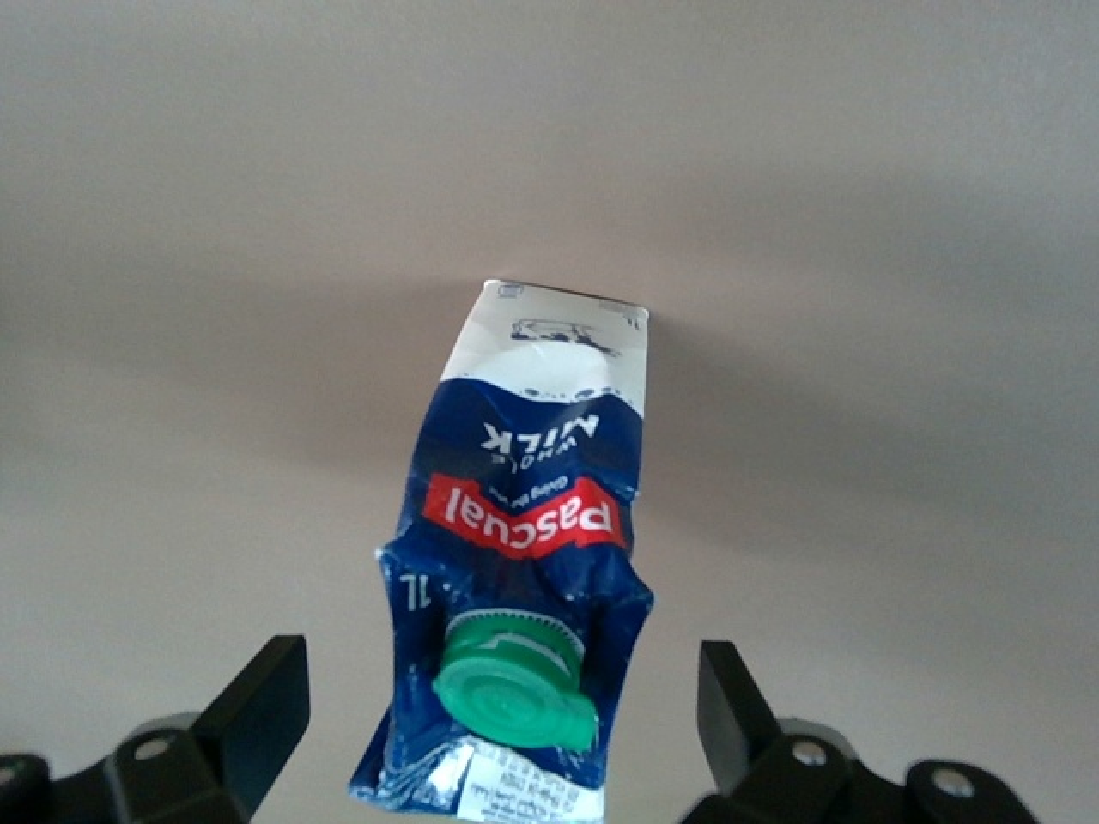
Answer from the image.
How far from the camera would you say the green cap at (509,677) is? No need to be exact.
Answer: 0.14 metres, roughly.
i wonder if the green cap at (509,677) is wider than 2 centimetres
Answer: Yes
